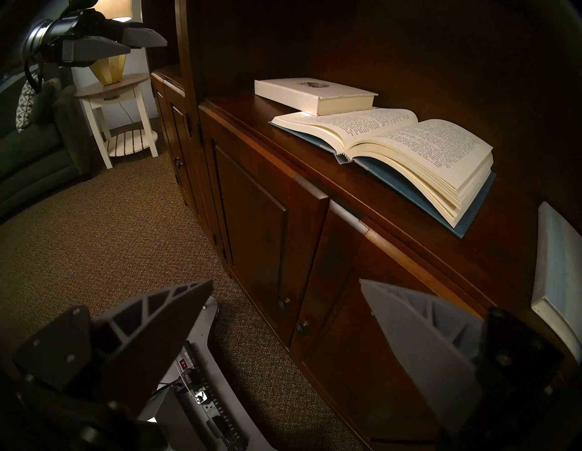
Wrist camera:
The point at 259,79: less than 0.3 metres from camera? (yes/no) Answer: No.
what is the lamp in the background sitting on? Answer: the lamp is sitting on a small white side table.
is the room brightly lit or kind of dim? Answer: it's kind of dim, with a lot of dark shadowy areas.
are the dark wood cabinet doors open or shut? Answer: the cabinet doors are shut.
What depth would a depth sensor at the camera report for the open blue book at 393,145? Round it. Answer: 0.24 metres.
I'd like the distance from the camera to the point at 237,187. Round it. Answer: 0.47 metres.
